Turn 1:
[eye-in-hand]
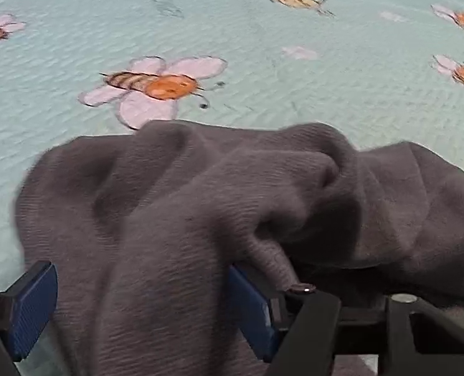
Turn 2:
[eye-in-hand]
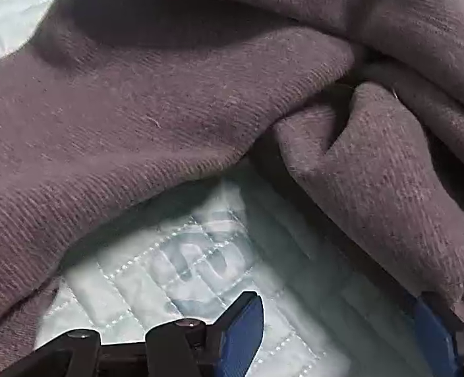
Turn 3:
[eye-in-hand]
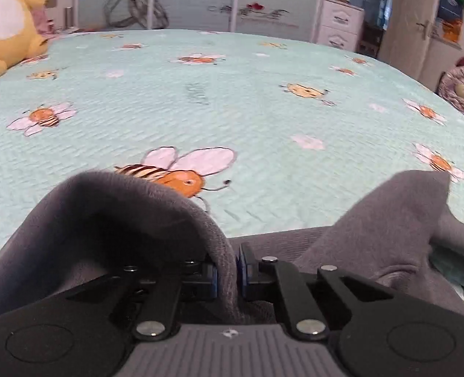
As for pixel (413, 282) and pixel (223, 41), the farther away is pixel (223, 41).
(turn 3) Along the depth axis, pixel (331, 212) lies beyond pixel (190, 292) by twenty-one centimetres.
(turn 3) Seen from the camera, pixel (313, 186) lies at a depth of thirty-three centimetres.
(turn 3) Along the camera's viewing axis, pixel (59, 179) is twenty-nine centimetres out.
